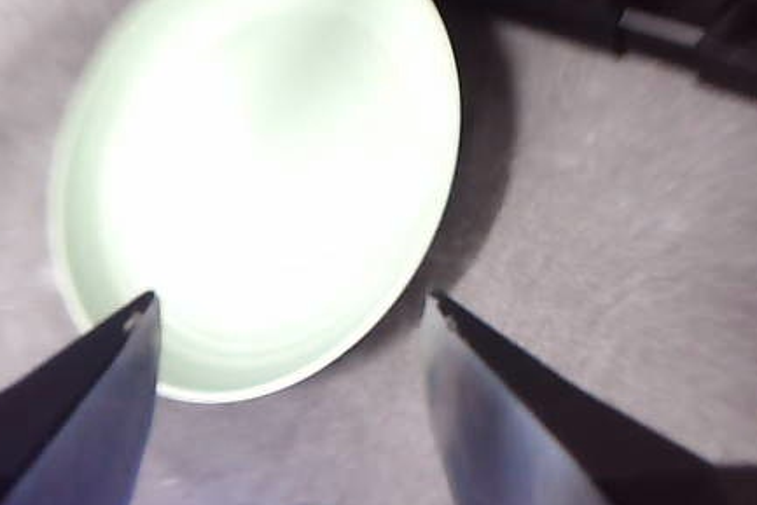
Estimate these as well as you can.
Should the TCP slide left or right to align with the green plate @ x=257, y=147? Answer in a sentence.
It's left for the green plate.

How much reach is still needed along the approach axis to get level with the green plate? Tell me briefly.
Approx. 21.1 centimeters.

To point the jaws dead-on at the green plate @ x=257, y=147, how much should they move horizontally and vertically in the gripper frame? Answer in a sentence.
You'd move 1.5 centimeters left and 4.9 centimeters down.

